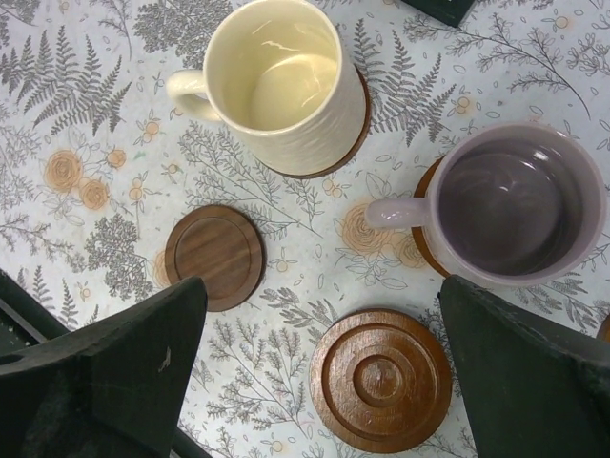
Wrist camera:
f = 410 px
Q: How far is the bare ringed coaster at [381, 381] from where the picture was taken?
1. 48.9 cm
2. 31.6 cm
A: 2.
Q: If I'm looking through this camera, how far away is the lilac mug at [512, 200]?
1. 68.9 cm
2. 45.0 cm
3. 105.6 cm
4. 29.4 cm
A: 4.
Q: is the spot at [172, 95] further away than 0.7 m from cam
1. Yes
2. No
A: 2.
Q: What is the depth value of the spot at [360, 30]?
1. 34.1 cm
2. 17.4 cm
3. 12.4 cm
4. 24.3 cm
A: 1.
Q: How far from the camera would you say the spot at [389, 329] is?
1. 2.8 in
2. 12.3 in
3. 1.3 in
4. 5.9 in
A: 2.
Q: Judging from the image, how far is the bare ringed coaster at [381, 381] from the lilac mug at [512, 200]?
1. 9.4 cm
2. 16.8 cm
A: 2.
